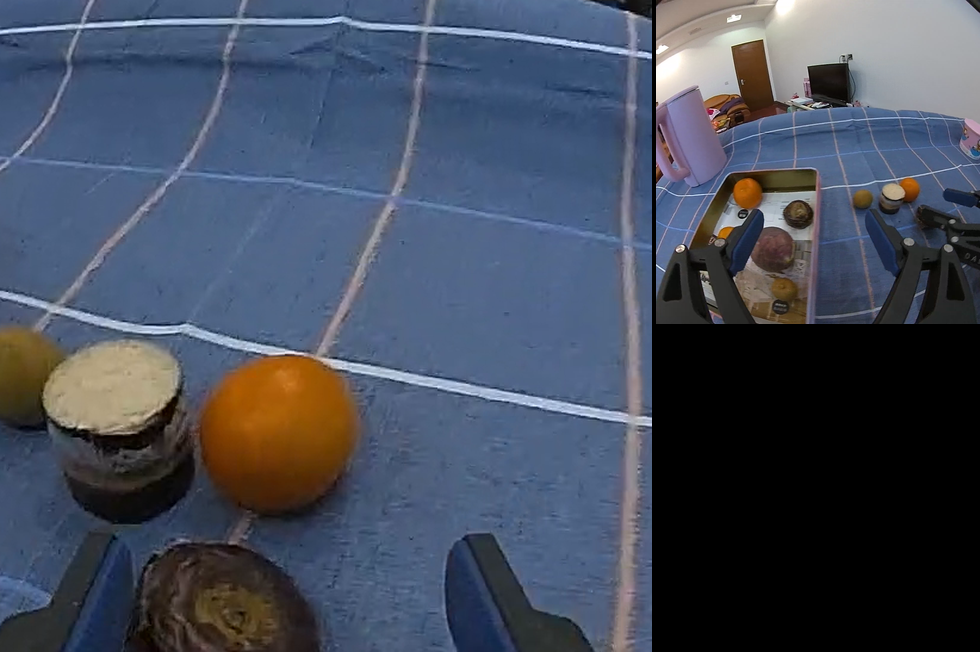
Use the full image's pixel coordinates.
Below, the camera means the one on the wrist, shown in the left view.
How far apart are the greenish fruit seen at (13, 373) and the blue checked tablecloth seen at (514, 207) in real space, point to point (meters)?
roughly 0.184 meters
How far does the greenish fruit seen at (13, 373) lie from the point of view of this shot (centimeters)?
roughly 18.3 centimeters
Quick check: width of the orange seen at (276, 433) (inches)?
roughly 1.4 inches
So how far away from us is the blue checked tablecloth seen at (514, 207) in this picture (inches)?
roughly 10.2 inches
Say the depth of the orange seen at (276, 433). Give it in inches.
roughly 6.1 inches
